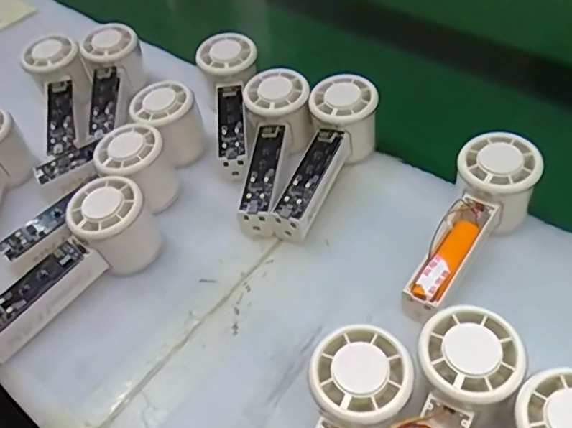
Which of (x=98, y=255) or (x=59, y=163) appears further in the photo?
(x=59, y=163)

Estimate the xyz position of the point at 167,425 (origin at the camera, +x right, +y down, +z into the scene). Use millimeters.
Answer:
(-75, 135, 364)

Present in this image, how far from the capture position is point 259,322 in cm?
41.3

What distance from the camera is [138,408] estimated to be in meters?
0.373

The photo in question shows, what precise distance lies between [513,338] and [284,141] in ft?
0.826

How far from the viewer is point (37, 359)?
0.411 metres

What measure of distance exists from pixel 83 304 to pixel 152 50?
322 millimetres

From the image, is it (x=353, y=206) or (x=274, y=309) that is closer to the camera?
(x=274, y=309)

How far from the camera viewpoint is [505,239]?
1.427 ft

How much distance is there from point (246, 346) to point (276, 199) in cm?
11.9

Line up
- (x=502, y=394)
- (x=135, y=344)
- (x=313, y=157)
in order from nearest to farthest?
(x=502, y=394) → (x=135, y=344) → (x=313, y=157)

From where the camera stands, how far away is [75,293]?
0.424 metres

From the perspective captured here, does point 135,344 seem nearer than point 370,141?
Yes

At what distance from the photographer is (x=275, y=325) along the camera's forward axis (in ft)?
1.342

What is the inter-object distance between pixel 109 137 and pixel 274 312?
0.672 ft

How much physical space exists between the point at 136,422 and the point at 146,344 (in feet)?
0.189

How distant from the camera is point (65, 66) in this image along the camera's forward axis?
586 millimetres

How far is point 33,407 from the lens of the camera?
0.382 meters

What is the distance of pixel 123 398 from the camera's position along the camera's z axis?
15.02 inches

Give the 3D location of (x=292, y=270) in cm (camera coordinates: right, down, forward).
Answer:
(0.5, 4.3, 43.9)

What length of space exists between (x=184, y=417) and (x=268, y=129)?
241mm

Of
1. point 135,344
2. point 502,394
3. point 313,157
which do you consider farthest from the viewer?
point 313,157

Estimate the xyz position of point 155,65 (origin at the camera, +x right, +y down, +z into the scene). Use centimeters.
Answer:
(-14.8, -16.8, 64.8)
